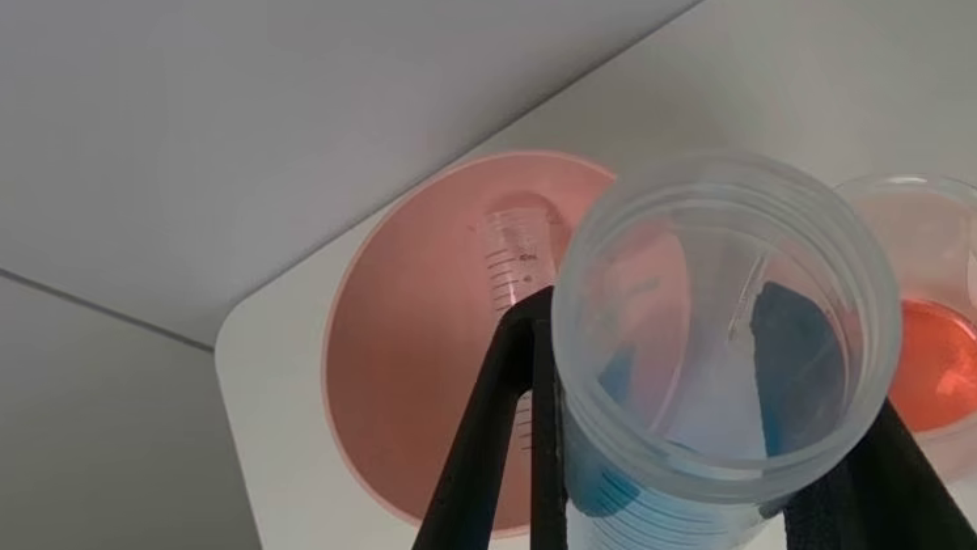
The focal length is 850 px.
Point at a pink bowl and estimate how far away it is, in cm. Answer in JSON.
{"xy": [413, 320], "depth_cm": 37.0}
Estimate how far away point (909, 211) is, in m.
0.256
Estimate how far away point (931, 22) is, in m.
0.372
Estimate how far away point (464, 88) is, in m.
0.399
